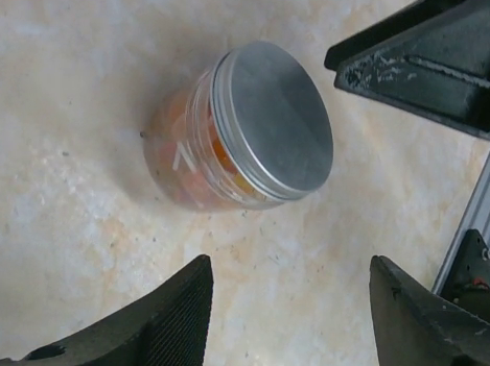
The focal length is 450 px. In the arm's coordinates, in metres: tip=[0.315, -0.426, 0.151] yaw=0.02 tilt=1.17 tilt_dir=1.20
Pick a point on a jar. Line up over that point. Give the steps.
Jar: pixel (239, 137)
Where the gripper would land: (129, 270)
Offset right in the picture ≈ 0.015 m
Offset up in the picture ≈ 0.061 m
Picture right, in the arm's axes = (cos(yaw), sin(yaw)) = (cos(0.02), sin(0.02)) = (1.000, 0.020)
Picture up, in the arm's axes = (-sin(yaw), cos(yaw)) = (-0.020, 1.000)
Move = offset right · picture right + offset up · picture up = 0.015 · (1.000, 0.020) + 0.061 · (-0.020, 1.000) = (0.014, 0.061) m
Target = tip + move = (0.315, -0.426) + (0.014, 0.061) = (0.329, -0.365) m
Length of the move = √(0.014² + 0.061²) = 0.063 m
Lined up already (within 0.02 m)? 0.063 ≥ 0.02, so no
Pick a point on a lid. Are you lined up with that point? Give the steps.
Lid: pixel (270, 113)
Where the gripper would land: (129, 270)
Offset right in the picture ≈ 0.035 m
Offset up in the picture ≈ 0.077 m
Picture right, in the arm's axes = (cos(yaw), sin(yaw)) = (cos(0.02), sin(0.02)) = (1.000, 0.020)
Picture up, in the arm's axes = (-sin(yaw), cos(yaw)) = (-0.020, 1.000)
Move = offset right · picture right + offset up · picture up = 0.035 · (1.000, 0.020) + 0.077 · (-0.020, 1.000) = (0.033, 0.078) m
Target = tip + move = (0.315, -0.426) + (0.033, 0.078) = (0.348, -0.348) m
Length of the move = √(0.033² + 0.078²) = 0.085 m
Lined up (within 0.02 m)? 0.085 ≥ 0.02, so no
